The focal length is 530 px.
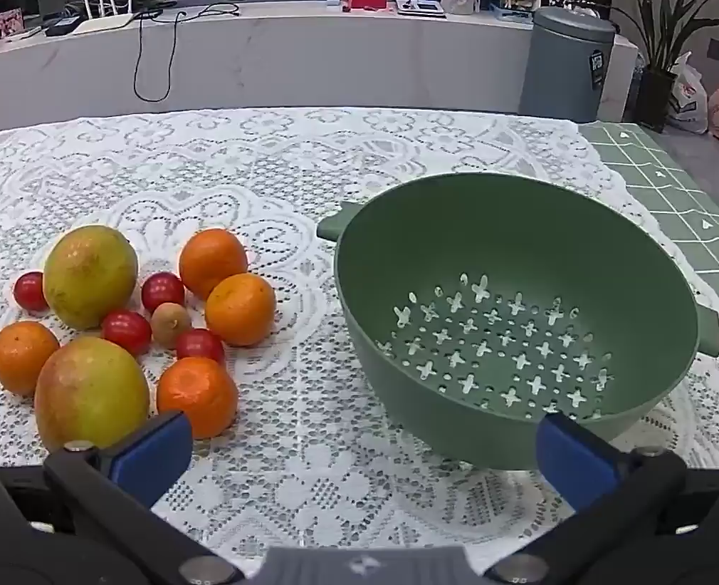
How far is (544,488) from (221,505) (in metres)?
0.167

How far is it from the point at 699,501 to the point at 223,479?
233mm

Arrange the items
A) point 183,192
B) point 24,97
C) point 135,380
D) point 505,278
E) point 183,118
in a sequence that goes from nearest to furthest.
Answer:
point 135,380 → point 505,278 → point 183,192 → point 183,118 → point 24,97

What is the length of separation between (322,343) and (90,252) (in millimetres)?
157

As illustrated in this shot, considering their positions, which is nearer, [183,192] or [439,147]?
[183,192]

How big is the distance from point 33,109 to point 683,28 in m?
2.285

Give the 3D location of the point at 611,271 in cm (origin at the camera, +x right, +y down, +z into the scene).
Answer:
(16.1, -1.3, 31.5)

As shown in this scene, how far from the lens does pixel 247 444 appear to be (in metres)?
0.275

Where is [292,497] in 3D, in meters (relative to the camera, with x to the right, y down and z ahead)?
(-0.033, 0.102, 0.252)

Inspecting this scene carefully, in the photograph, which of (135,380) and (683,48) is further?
(683,48)

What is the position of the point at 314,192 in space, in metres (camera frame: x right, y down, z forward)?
(-0.040, -0.088, 0.466)

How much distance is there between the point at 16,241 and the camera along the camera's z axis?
1.331ft

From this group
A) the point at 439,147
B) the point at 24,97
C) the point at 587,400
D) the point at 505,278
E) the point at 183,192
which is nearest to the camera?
the point at 587,400

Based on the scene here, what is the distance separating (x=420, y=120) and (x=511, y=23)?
1.166 meters

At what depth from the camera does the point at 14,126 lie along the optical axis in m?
1.547

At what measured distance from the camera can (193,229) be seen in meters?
0.419

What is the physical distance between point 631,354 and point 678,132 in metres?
1.884

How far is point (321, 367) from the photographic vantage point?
31.7 cm

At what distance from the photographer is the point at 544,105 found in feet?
4.773

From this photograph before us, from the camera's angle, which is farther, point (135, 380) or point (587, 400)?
point (587, 400)

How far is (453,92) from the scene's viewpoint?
161.1 cm

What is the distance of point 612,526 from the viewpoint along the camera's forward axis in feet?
0.215

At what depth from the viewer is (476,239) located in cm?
35.2
